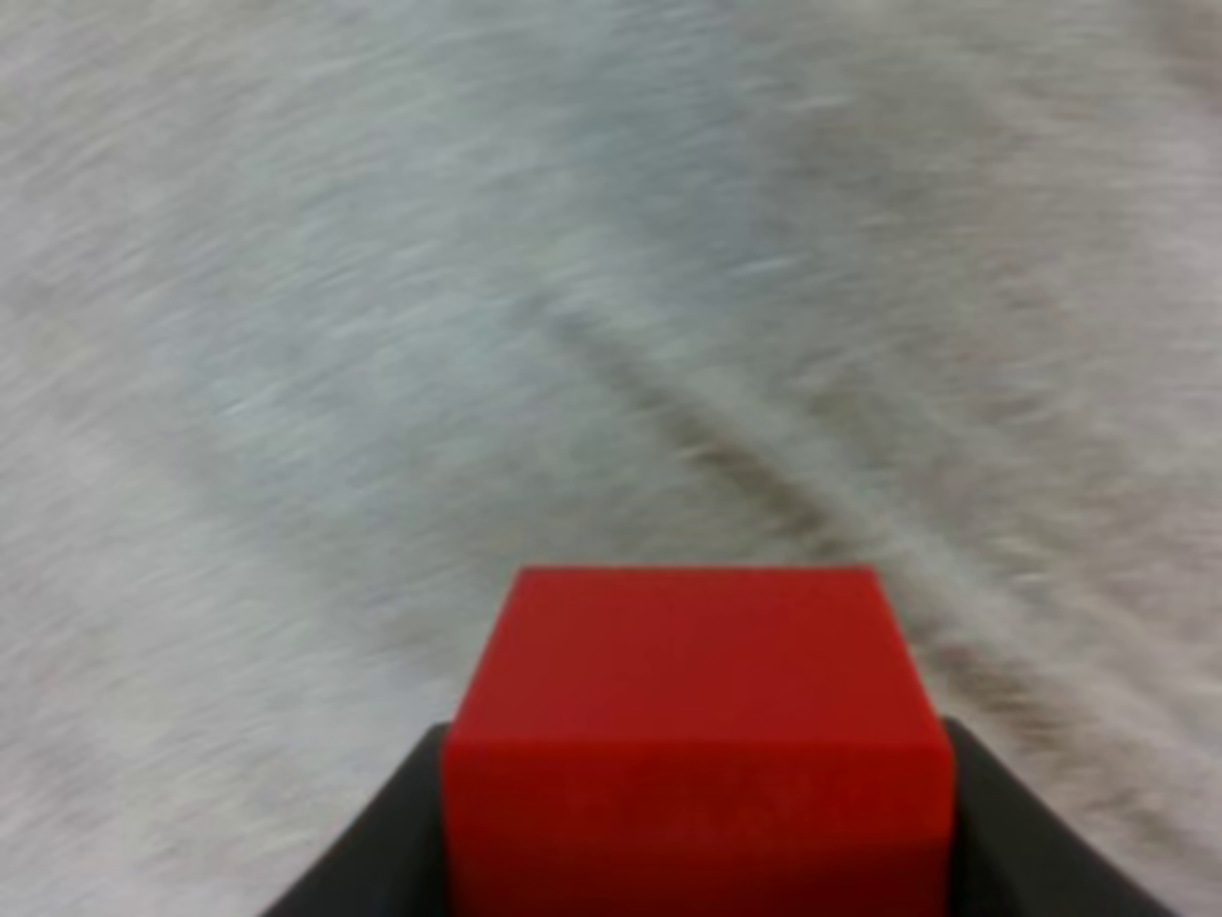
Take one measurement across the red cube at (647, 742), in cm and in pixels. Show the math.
Real span ≈ 3.9 cm
Opposite edges: (447, 742), (948, 742)
Span in pixels = 948 − 447 = 501 px
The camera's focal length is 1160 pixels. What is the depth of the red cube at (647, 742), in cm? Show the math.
Depth = focal length × real span / span in pixels = 1160 × 3.9 / 501 = 9.0 cm
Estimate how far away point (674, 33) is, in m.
0.23
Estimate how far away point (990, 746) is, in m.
0.26
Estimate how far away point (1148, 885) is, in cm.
26.3
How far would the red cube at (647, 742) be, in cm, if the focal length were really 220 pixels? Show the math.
Depth = focal length × real span / span in pixels = 220 × 3.9 / 501 = 1.7 cm
